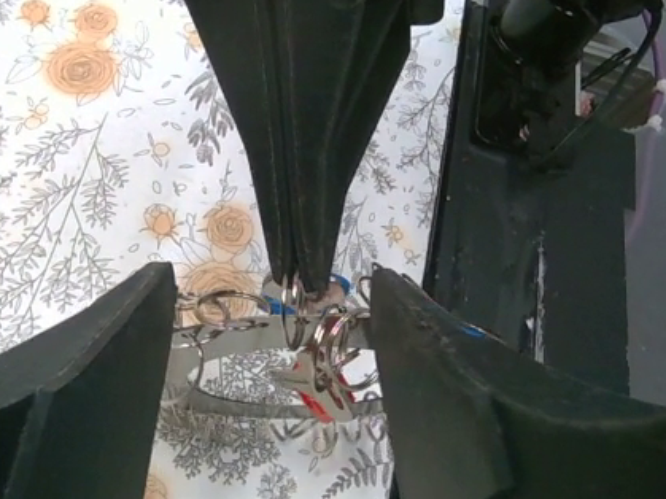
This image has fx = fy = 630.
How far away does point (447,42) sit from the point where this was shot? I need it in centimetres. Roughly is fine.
approx. 45 cm
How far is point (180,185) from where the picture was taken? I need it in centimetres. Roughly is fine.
approx. 35 cm
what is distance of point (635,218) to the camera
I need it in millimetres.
approx. 420 mm
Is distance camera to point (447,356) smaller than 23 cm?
yes
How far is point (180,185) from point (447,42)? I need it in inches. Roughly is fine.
approx. 9 in
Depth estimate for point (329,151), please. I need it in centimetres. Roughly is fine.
approx. 15 cm
